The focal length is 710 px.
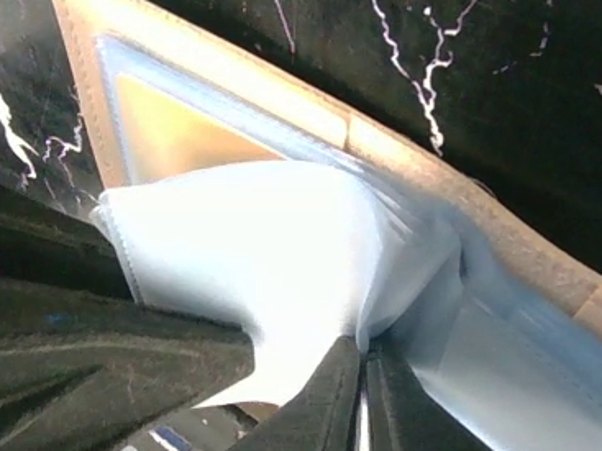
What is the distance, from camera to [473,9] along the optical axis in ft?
0.28

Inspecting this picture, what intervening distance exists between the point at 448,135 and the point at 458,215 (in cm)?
1.2

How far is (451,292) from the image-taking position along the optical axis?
111mm

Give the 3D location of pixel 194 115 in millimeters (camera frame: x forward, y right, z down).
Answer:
(124, -18, -18)

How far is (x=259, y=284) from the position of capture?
13.7cm

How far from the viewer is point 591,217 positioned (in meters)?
0.09

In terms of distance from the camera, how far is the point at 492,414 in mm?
117

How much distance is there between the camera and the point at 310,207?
0.12 metres

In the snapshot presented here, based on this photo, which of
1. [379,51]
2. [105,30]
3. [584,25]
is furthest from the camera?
[105,30]

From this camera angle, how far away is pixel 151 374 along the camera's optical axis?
134mm

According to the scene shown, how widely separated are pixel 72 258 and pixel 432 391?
7.1cm

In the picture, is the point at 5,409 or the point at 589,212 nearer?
the point at 589,212

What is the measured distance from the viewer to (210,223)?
0.13 meters

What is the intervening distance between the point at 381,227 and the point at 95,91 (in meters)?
0.06

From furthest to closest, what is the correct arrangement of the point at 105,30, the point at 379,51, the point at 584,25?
the point at 105,30 → the point at 379,51 → the point at 584,25

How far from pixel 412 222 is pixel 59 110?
0.337ft

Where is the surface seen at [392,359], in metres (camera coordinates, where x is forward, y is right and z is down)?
(0.124, 0.016, 0.024)

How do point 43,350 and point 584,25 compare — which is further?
point 43,350

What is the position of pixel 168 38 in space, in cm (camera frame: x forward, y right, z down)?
(11.6, -2.1, -2.9)

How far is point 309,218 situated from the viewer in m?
0.12

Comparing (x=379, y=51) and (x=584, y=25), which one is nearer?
(x=584, y=25)

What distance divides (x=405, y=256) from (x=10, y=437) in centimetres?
7.0

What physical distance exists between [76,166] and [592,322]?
139mm
